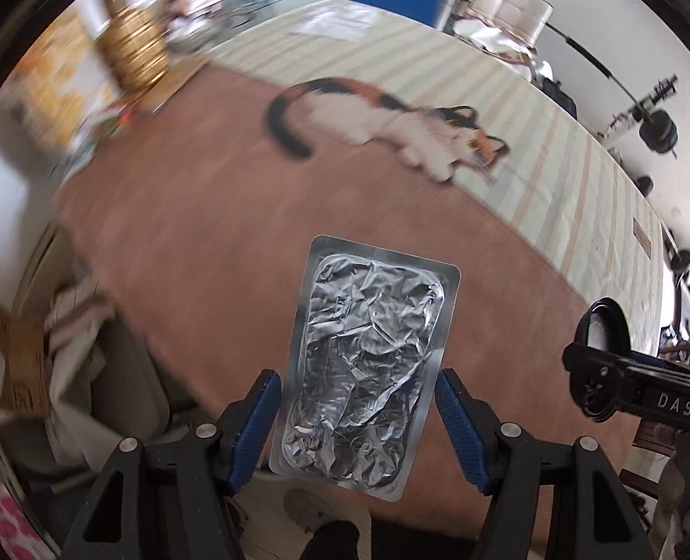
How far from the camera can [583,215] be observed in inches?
11.72

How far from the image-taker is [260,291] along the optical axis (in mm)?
243

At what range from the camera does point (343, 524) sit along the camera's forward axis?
68.9 cm

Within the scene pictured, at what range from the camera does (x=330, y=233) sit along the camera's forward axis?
0.261 m

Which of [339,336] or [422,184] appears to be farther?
[422,184]

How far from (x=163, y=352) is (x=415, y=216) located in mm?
277

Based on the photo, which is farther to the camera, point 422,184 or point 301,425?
point 422,184

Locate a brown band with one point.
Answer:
[242, 214]

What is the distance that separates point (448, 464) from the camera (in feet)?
0.677

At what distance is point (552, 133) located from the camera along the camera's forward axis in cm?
34.0

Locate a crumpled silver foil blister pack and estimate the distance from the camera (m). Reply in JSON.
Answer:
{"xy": [369, 358], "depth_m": 0.113}

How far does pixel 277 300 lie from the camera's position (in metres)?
0.241

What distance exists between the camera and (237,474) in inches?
2.38

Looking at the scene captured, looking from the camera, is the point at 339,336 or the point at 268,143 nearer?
the point at 339,336

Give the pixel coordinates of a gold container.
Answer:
(132,50)

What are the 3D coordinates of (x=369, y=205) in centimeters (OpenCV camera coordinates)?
(2.3, -7.2, 27.1)

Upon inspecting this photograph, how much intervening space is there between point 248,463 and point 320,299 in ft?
0.233

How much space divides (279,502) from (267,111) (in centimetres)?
115.0

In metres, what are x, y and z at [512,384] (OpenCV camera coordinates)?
(0.162, 0.100, 0.229)

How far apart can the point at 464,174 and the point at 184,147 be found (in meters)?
0.337
